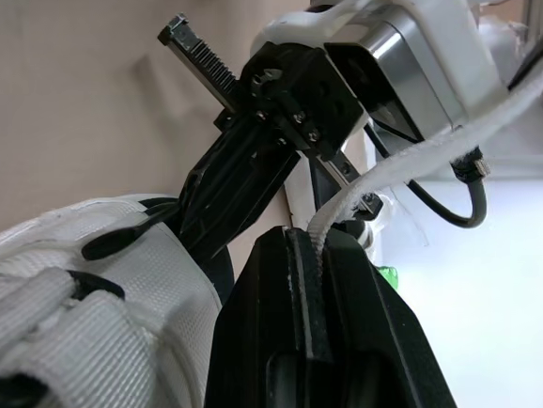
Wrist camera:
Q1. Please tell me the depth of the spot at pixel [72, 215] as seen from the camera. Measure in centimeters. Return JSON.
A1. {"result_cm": 13.2}

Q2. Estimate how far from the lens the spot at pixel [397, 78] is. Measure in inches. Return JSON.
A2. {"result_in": 4.0}

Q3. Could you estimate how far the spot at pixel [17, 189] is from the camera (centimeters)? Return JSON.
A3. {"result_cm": 12.2}

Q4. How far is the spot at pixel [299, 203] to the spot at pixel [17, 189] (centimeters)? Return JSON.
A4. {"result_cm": 24.9}

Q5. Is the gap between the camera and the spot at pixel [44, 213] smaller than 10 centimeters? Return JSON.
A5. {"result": false}

